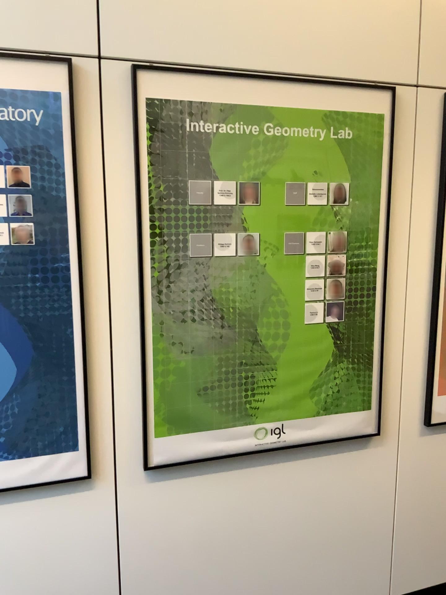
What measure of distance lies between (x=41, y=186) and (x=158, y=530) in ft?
4.03

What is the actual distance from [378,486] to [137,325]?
3.97 feet

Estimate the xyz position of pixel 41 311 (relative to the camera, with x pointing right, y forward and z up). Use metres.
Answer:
(-0.55, 1.51, -0.06)

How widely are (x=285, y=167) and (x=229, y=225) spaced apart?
0.91 feet

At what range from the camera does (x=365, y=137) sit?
175 centimetres

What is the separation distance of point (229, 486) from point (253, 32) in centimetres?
156

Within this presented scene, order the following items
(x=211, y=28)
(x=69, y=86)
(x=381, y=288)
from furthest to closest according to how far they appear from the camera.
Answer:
(x=381, y=288) > (x=211, y=28) > (x=69, y=86)

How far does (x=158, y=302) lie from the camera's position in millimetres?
1616

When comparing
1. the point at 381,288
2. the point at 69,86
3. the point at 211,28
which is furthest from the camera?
the point at 381,288

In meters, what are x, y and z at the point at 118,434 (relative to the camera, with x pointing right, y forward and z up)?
(-0.35, 1.65, -0.48)

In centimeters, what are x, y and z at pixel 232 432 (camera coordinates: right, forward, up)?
(4, 175, -50)

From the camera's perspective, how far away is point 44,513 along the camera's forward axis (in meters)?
1.62

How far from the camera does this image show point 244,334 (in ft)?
5.63

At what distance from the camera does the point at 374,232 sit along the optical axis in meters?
1.82

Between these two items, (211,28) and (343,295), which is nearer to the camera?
(211,28)

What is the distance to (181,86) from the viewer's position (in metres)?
1.54

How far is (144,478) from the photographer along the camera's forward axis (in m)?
1.71

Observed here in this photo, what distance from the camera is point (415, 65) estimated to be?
1.80m

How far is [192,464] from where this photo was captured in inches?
68.9

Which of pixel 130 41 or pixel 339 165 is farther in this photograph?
pixel 339 165

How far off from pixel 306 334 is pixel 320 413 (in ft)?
1.03

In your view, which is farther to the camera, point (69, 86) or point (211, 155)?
point (211, 155)

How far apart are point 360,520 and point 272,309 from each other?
39.1 inches
